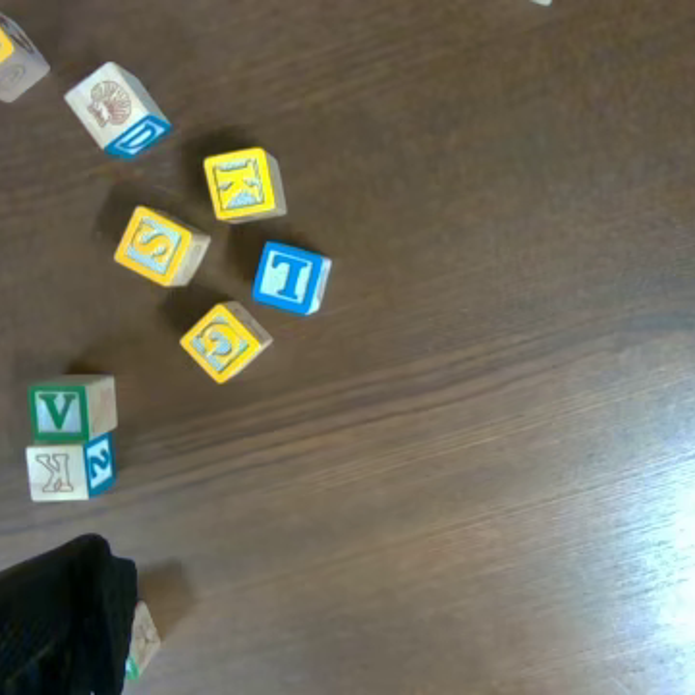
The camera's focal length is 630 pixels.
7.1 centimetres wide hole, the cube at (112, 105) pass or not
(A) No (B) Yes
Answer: (B)
